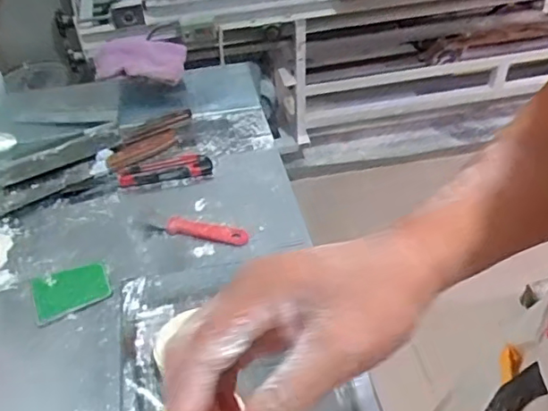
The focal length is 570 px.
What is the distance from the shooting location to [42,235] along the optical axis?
0.805m

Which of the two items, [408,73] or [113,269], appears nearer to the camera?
[113,269]

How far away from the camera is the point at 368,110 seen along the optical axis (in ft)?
7.794

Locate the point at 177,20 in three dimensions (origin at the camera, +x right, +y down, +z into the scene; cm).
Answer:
(-29.8, -56.9, 173.5)

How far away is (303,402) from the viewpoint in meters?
0.258

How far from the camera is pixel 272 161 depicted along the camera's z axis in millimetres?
924

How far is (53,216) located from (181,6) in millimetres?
1072

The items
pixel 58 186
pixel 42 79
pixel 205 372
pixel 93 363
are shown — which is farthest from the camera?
pixel 42 79

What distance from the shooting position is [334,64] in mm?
2540

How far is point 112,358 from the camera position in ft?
2.181

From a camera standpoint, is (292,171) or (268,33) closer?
(268,33)

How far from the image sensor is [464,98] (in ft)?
8.243

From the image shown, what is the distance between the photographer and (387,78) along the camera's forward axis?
2304 millimetres

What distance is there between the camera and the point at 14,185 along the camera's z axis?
2.881 feet

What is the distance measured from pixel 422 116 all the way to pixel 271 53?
2.855ft

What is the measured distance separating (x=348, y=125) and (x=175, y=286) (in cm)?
178.5

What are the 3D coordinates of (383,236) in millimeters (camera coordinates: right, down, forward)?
(58, 16, 300)

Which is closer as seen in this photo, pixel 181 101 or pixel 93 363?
pixel 93 363

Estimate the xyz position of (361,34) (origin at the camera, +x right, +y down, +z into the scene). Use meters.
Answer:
(0.365, -0.715, 2.369)

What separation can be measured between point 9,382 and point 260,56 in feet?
5.043

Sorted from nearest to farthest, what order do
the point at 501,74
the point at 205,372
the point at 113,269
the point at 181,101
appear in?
1. the point at 205,372
2. the point at 113,269
3. the point at 181,101
4. the point at 501,74

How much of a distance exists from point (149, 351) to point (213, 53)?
4.459 ft

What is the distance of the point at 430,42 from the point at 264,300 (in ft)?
8.457
